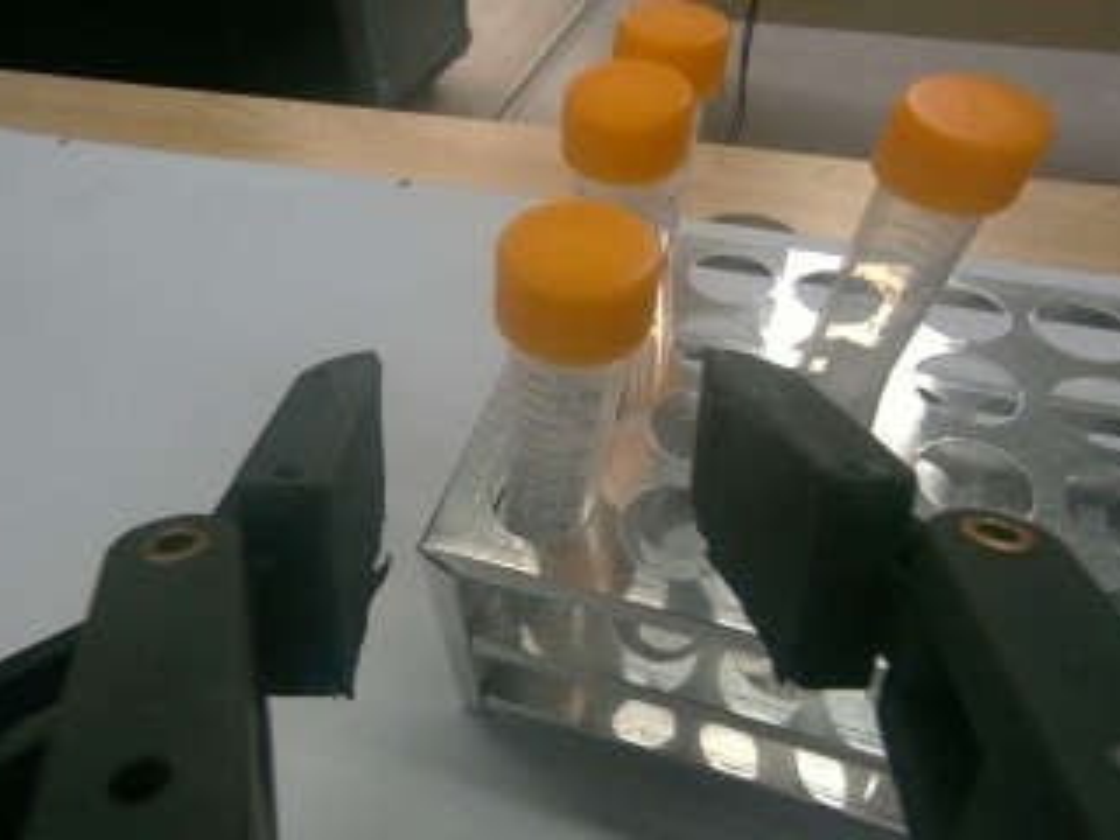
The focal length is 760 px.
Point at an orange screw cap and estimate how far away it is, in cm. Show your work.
Pixel: (628, 99)
Edge pixels: (565, 122), (691, 122)
Apparent span = 691 − 565 = 126 px
Actual span ≈ 2.0 cm
Distance from the camera = focal length × actual span ÷ apparent span = 760 × 2.0 ÷ 126 = 12.1 cm
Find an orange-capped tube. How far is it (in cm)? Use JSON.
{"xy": [575, 250], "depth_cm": 9.3}
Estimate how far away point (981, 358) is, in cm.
14.8
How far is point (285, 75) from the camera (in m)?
1.391
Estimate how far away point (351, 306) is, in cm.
29.0
